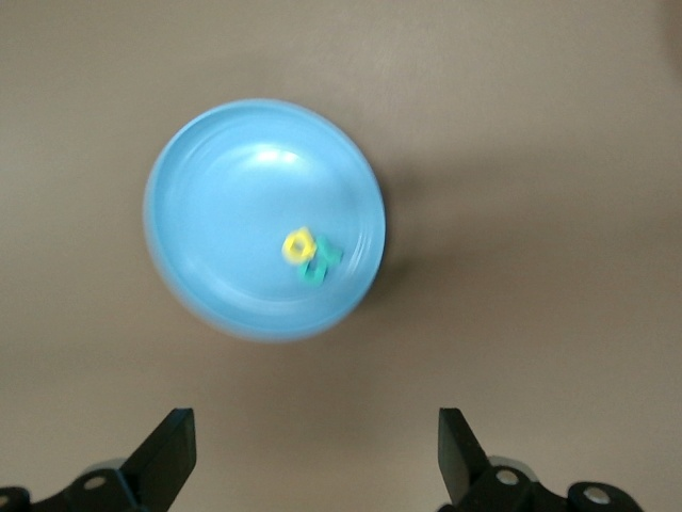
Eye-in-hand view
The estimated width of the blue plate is 199 millimetres.
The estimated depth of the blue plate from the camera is 341 millimetres.
